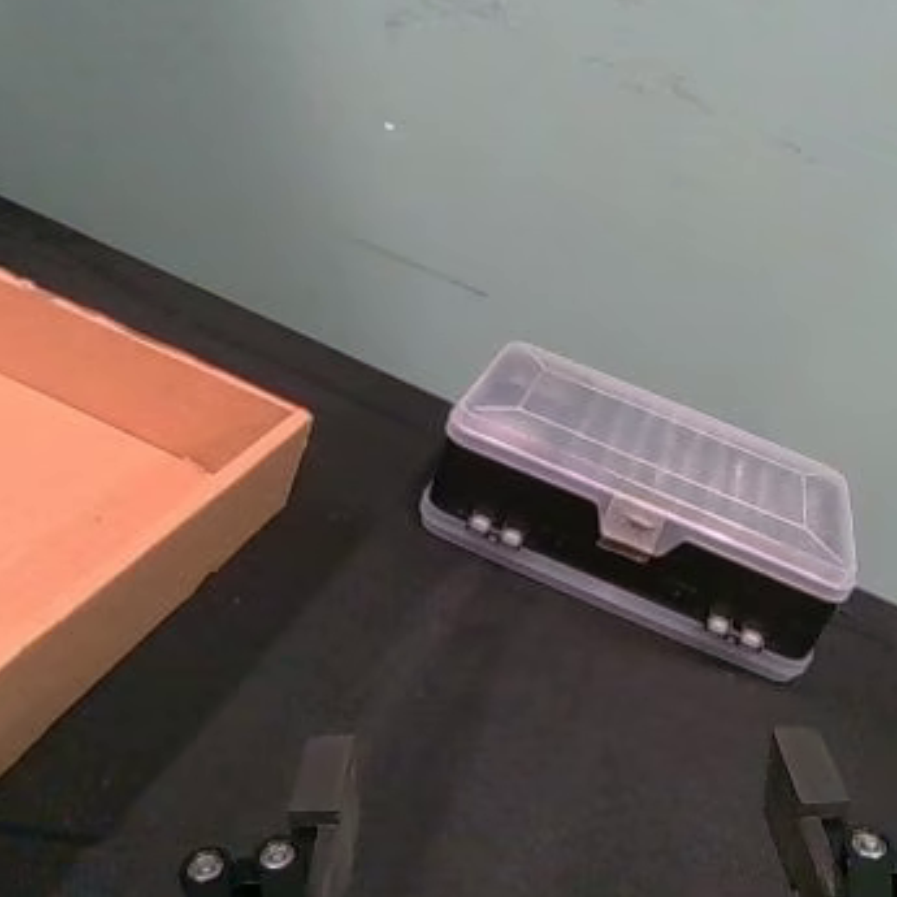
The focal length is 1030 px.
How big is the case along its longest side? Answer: Around 6.1 in, longest side.
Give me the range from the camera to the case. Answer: It's 14.4 in away.
